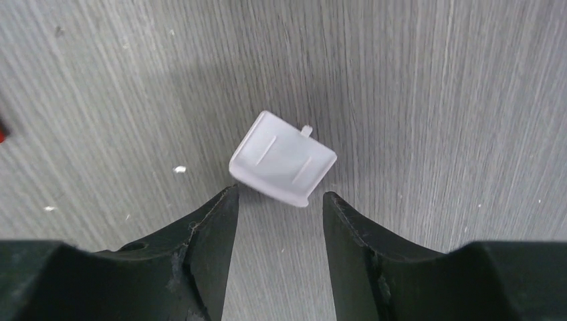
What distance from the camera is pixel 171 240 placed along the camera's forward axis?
78 mm

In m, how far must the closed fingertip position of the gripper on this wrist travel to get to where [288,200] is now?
0.014

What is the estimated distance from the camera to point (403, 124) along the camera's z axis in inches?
6.30

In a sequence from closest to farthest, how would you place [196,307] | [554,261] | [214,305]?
[554,261] → [196,307] → [214,305]

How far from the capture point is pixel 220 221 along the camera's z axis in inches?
4.23

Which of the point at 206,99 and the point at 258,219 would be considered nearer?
the point at 206,99

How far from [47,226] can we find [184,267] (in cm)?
11.3

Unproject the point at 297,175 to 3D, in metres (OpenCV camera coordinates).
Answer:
(0.006, 0.007, 0.153)

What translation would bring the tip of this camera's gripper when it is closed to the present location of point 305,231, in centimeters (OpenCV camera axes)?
(1.5, 2.6, 2.8)

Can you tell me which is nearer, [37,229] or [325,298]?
[37,229]

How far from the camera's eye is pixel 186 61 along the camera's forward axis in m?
0.120

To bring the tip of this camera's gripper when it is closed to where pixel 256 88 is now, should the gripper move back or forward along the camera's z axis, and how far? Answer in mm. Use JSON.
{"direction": "back", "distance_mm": 18}

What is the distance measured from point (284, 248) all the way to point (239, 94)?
0.327 ft

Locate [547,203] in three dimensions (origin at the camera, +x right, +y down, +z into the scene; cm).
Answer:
(20.8, 3.3, 22.7)

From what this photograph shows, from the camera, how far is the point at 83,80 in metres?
0.114

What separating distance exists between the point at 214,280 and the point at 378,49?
123mm

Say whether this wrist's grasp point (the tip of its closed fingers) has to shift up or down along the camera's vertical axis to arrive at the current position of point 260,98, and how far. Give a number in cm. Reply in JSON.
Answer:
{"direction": "up", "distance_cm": 4.6}

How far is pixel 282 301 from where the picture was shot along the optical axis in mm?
202

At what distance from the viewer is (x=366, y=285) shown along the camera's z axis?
0.068 metres

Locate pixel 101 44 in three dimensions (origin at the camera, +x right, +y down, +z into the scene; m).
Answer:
(-0.071, -0.045, 0.110)

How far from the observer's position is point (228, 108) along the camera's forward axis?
13.2cm

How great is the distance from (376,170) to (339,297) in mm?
88

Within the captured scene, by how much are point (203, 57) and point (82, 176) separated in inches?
3.06

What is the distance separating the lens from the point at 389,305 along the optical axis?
6.0 centimetres

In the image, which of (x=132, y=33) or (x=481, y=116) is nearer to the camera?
(x=132, y=33)

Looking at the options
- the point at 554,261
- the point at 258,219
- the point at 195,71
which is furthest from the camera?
the point at 258,219

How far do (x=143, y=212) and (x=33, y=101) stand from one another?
66 millimetres
